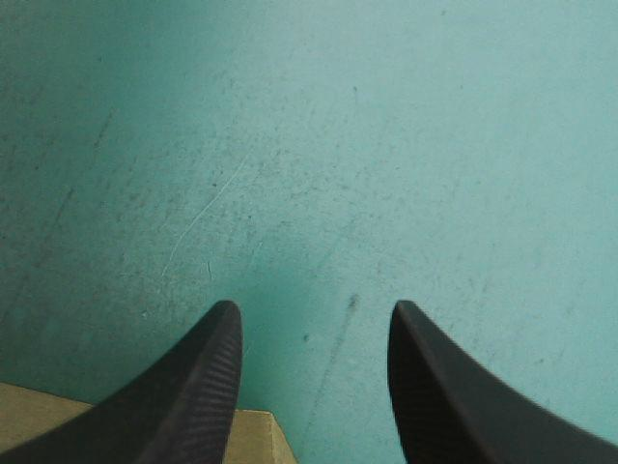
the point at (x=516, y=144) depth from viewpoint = 0.336 meters
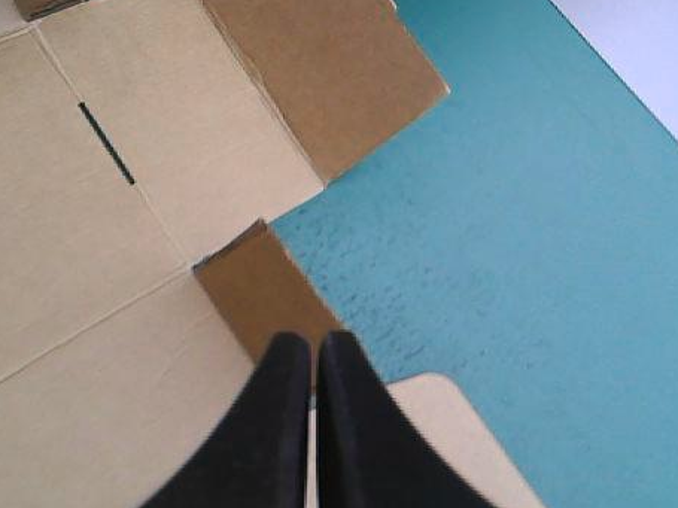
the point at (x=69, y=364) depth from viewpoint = 0.392 meters
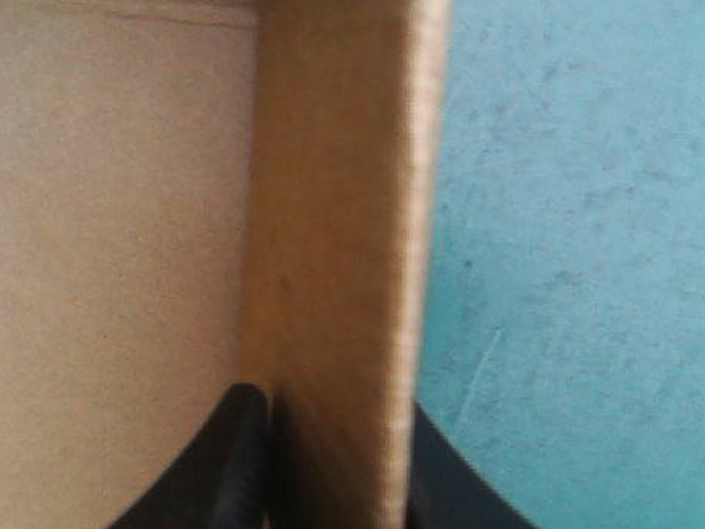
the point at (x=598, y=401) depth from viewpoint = 0.187 meters
